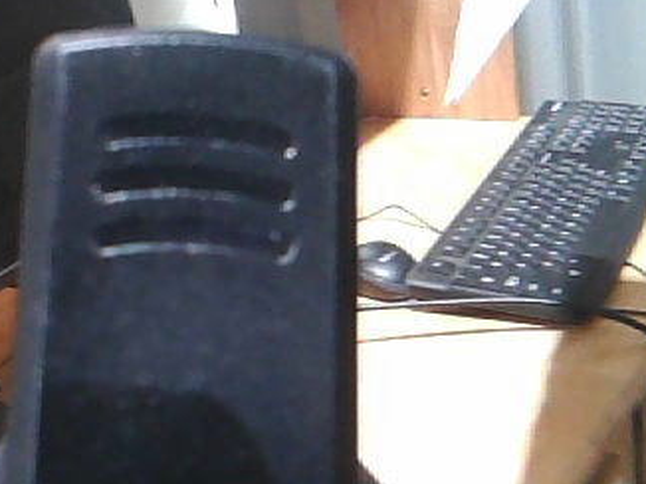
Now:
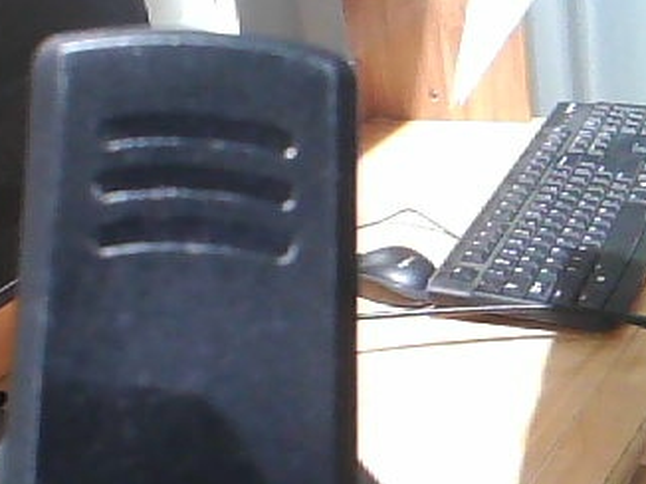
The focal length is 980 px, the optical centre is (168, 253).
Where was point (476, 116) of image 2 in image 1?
[466, 114]
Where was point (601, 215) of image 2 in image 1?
[580, 211]
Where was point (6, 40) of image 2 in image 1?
out of view
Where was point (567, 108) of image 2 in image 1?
[553, 106]
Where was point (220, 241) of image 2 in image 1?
moved
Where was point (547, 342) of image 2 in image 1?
[522, 334]
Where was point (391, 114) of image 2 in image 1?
[382, 112]
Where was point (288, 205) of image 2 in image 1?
moved
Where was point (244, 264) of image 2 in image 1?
moved
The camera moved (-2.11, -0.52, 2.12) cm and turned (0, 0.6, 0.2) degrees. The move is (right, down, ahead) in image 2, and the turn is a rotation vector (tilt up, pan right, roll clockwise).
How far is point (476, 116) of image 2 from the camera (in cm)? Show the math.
Same point in image 1: (466, 114)
Lens distortion: small
Corrected for the turn = (466, 114) rotated by (0, -0.6, -0.2) degrees = (454, 113)
Disparity in x = 454 - 476 = -22 px
Pixels from centre = 454 - 168 = 286 px
Depth = (focal length * move right - pixels from centre * move ahead) / disparity = (980 * (-2.11) - 286 * 2.12) / (-22) = (-2067.8 - 606.32) / (-22) = -2674.12 / (-22) = 121.6 cm
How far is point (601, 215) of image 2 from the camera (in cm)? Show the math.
Same point in image 1: (580, 211)
Lens distortion: small
Corrected for the turn = (580, 211) rotated by (0, -0.6, -0.2) degrees = (568, 210)
Disparity in x = 568 - 601 = -33 px
Pixels from centre = 568 - 168 = 400 px
Depth = (focal length * move right - pixels from centre * move ahead) / disparity = (980 * (-2.11) - 400 * 2.12) / (-33) = (-2067.8 - 848) / (-33) = -2915.8 / (-33) = 88.4 cm
